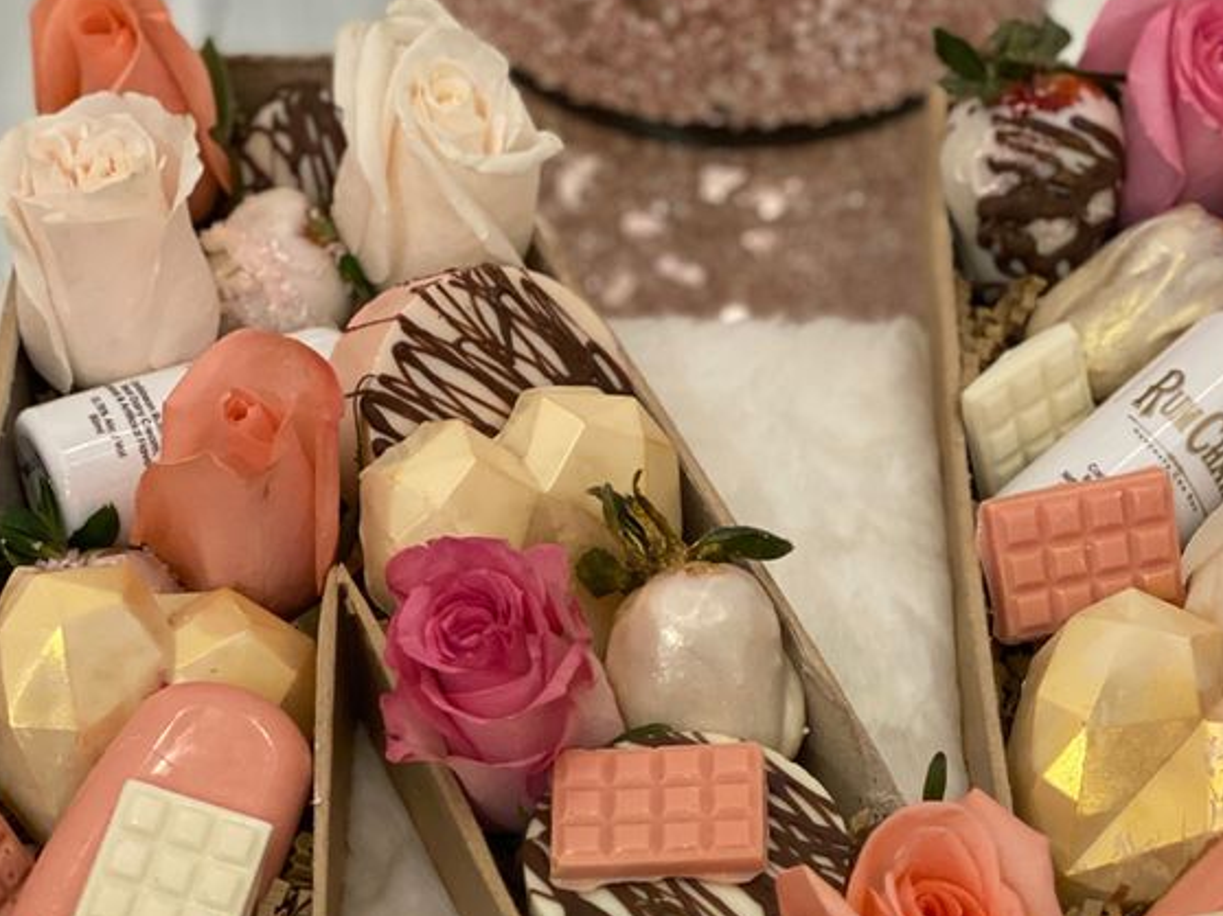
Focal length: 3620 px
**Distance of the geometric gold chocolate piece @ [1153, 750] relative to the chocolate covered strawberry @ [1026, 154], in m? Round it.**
0.15 m.

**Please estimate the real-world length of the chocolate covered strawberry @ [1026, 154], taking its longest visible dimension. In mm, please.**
53 mm.

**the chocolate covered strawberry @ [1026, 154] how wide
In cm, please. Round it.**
4 cm.

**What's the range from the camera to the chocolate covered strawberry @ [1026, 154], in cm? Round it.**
73 cm.

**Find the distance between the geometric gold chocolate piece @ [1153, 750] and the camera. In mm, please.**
650 mm.

